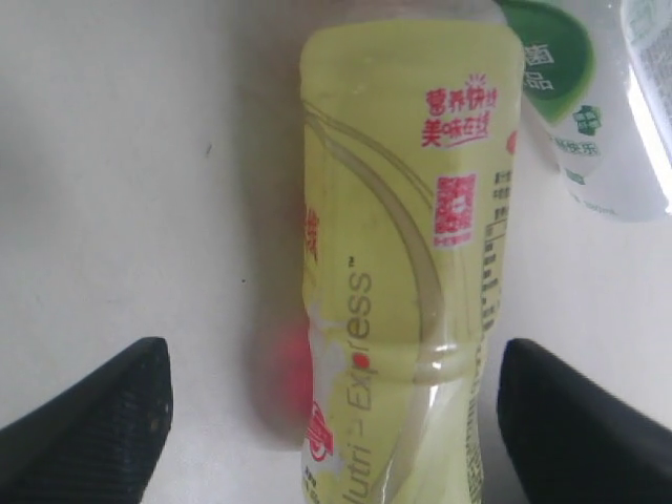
With respect to the gripper, is the yellow-green bottle at (410,264) located on the left or on the right? Answer: right
Vertically, in the tool's frame, how far is it from the tool tip's line to the yellow-green bottle at (410,264), in m? Number only. Count down as positive. Answer: -0.016
how far is the yellow-green bottle at (410,264) in front of gripper along the direction its pointing
Measure in m. Number only. Answer: 0.029
